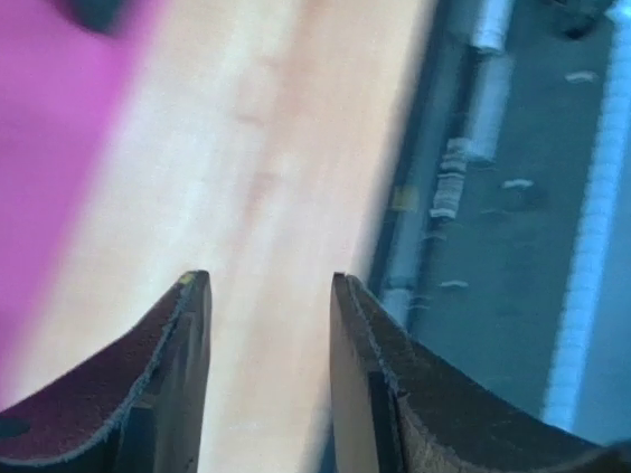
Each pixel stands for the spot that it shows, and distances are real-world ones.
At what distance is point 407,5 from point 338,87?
0.060m

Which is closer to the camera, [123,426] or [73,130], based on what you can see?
[123,426]

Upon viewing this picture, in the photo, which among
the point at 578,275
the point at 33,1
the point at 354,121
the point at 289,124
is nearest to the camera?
the point at 33,1

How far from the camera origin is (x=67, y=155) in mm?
236

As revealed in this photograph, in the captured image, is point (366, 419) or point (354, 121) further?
point (354, 121)

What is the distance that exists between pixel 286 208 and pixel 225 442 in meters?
0.094

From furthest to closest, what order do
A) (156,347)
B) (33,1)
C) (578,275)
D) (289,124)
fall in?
1. (578,275)
2. (289,124)
3. (33,1)
4. (156,347)

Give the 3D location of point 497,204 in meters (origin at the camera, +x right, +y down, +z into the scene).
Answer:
(0.091, -0.017, 0.372)

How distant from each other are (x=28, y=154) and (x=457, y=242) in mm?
208

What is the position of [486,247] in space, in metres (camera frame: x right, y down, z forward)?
(0.084, 0.005, 0.368)

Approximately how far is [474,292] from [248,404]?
13.5cm

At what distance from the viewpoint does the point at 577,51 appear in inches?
16.09

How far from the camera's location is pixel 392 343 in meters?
0.106

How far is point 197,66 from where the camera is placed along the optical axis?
0.875 ft

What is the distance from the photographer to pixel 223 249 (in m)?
0.277

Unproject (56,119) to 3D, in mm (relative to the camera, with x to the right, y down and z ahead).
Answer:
(-86, -39, 233)

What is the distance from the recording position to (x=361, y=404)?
0.089 m

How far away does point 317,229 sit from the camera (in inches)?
12.00

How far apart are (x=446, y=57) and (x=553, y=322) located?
0.155 m

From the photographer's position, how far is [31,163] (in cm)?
22.9

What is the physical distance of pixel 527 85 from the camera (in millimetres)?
385

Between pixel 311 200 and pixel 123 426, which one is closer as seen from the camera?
pixel 123 426

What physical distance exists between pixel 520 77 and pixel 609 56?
82 mm
